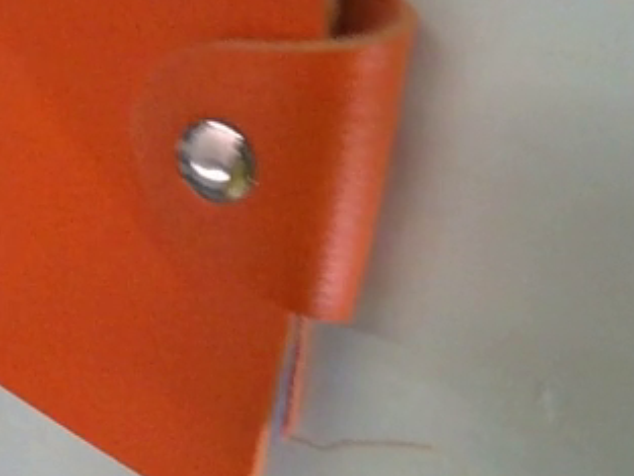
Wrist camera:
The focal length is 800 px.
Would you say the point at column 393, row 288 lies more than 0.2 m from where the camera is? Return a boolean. False
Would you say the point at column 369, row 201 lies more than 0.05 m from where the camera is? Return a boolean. True
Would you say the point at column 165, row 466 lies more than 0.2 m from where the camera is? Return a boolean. False
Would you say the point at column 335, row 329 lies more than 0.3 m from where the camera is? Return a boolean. False
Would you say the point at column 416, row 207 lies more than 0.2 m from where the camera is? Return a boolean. False
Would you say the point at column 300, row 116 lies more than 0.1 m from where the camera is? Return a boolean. False
